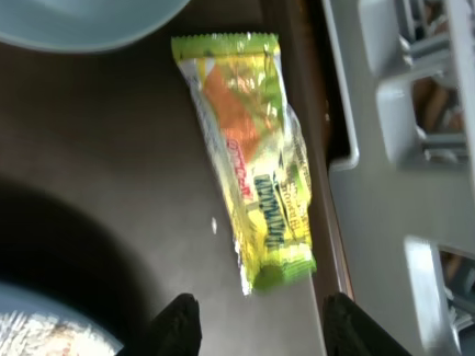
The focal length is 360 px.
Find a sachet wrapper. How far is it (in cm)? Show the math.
Pixel: (250, 163)
Edges: (221, 33), (294, 279)
Size in the image = √((294 - 221)² + (279 - 33)²) = 257 px
Actual size ≈ 13.6 cm
Depth = focal length · actual size / size in the image = 360 · 13.6 / 257 = 19.1 cm
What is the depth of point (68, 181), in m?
0.175
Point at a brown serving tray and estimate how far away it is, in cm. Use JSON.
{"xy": [69, 174], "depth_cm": 17.5}
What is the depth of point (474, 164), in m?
0.120
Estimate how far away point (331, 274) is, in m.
0.214
